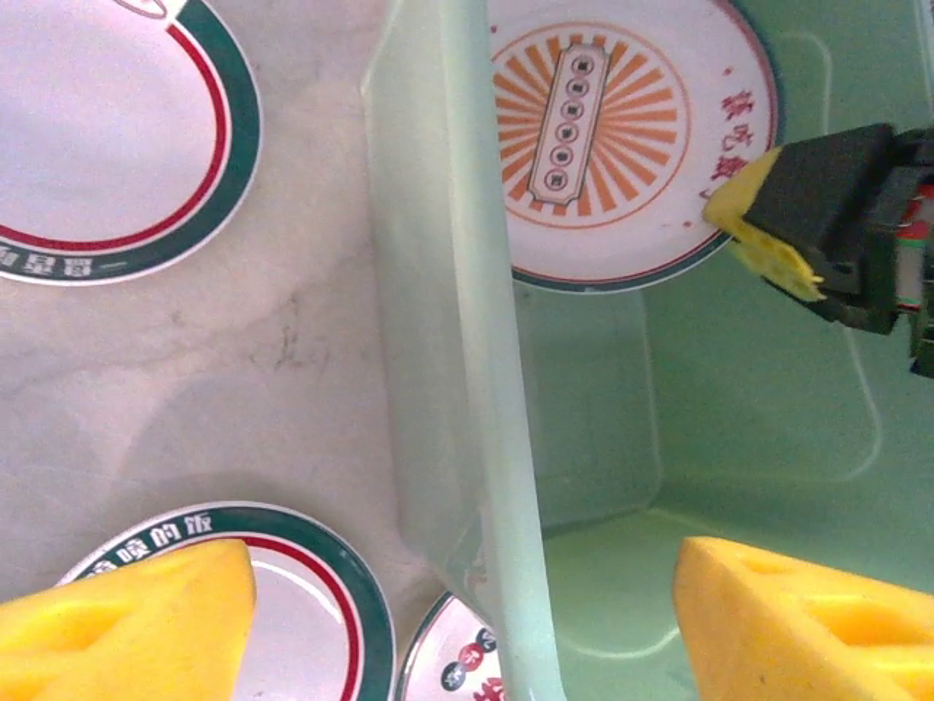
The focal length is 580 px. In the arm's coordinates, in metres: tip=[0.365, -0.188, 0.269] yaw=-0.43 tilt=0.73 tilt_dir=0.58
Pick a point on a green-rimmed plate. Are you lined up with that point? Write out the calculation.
Green-rimmed plate: pixel (132, 101)
Spot straight below the gripper: (268, 475)
Error right in the image ≈ -0.078 m
Error up in the image ≈ 0.200 m
Image right, in the arm's axes = (cos(yaw), sin(yaw)) = (cos(-0.43), sin(-0.43)) = (0.909, -0.417)
Image up, in the arm's axes = (-sin(yaw), cos(yaw)) = (0.417, 0.909)
Move = error right × image right + error up × image up = -0.078 × (0.909, -0.417) + 0.200 × (0.417, 0.909) = (0.012, 0.214) m
Goal = tip + move = (0.365, -0.188) + (0.012, 0.214) = (0.377, 0.026) m
Length of the move = √(0.012² + 0.214²) = 0.214 m
Lined up (within 0.02 m)? 0.214 ≥ 0.02, so no
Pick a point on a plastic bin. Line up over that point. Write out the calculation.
Plastic bin: pixel (689, 405)
Spot straight below the gripper: (268, 475)
Error right in the image ≈ 0.267 m
Error up in the image ≈ 0.040 m
Image right, in the arm's axes = (cos(yaw), sin(yaw)) = (cos(-0.43), sin(-0.43)) = (0.909, -0.417)
Image up, in the arm's axes = (-sin(yaw), cos(yaw)) = (0.417, 0.909)
Move = error right × image right + error up × image up = 0.267 × (0.909, -0.417) + 0.040 × (0.417, 0.909) = (0.259, -0.075) m
Goal = tip + move = (0.365, -0.188) + (0.259, -0.075) = (0.624, -0.263) m
Length of the move = √(0.259² + (-0.075)²) = 0.270 m
Lined up already (within 0.02 m)? 0.270 ≥ 0.02, so no
